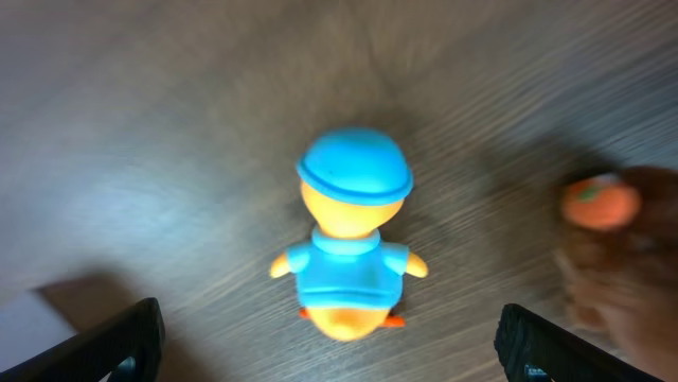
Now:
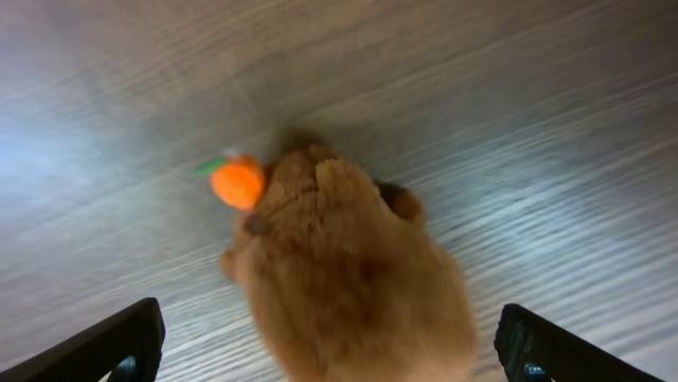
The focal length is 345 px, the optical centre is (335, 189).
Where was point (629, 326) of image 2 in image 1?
out of view
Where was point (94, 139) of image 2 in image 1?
hidden
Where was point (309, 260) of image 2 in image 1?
out of view
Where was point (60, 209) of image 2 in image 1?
hidden
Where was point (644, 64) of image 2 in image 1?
out of view
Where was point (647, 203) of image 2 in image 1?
out of view
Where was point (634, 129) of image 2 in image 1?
out of view
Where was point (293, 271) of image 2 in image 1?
out of view
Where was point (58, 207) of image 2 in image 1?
hidden
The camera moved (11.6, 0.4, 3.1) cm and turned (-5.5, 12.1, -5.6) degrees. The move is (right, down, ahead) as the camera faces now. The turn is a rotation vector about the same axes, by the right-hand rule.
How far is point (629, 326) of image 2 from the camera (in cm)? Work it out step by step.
Same point in image 1: out of view, so can't triangulate
Depth ~ 22.1 cm
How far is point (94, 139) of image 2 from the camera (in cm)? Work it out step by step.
Same point in image 1: hidden, so can't triangulate
Depth ~ 16.3 cm
